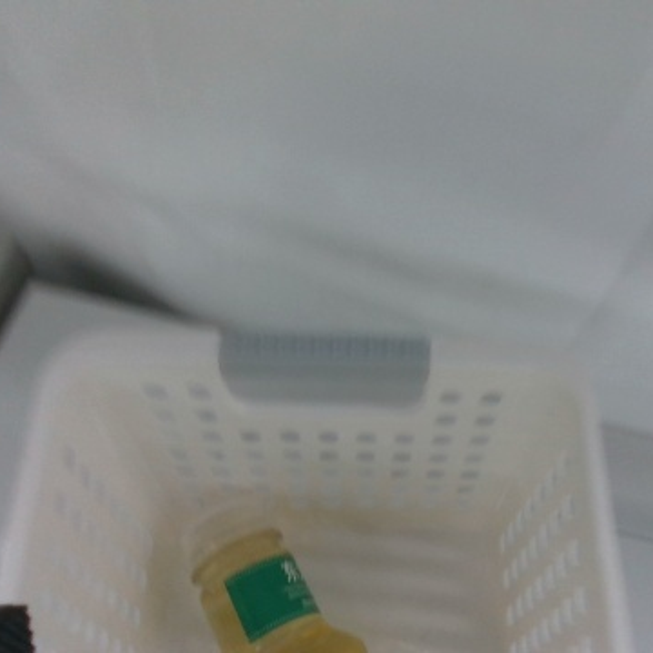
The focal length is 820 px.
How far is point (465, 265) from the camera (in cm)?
32.0
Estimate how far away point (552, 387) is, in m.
0.294
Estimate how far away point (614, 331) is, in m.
0.332
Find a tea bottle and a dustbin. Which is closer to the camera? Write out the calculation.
Tea bottle: pixel (265, 590), depth ~ 32.6 cm
Dustbin: pixel (320, 365), depth ~ 28.4 cm
Depths: 28.4 < 32.6
Closer to the camera: dustbin
